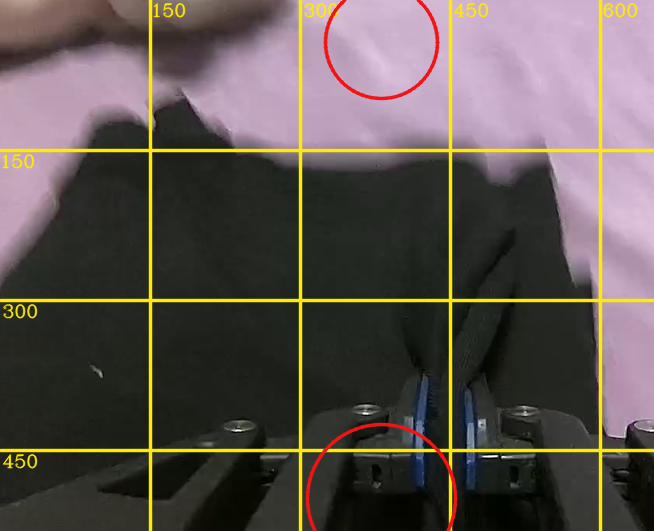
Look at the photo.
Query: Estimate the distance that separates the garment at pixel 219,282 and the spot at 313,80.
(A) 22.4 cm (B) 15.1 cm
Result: A
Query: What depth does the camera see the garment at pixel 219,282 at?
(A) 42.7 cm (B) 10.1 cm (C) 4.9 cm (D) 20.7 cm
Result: D
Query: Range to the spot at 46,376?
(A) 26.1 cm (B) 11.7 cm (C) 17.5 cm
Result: C
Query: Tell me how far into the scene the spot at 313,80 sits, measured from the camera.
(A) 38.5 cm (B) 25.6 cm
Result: A
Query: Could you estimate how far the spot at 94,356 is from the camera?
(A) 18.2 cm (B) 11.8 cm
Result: A
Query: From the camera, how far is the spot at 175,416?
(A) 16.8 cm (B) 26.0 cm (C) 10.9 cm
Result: A
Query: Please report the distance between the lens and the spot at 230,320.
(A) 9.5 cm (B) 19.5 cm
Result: B
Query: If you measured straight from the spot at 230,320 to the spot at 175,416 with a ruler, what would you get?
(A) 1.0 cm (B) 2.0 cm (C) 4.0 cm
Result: C
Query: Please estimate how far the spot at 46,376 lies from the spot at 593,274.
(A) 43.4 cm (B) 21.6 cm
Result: B
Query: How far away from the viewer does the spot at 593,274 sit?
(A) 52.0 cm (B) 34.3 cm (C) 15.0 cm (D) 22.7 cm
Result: D
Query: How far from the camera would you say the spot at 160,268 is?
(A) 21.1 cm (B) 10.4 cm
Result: A
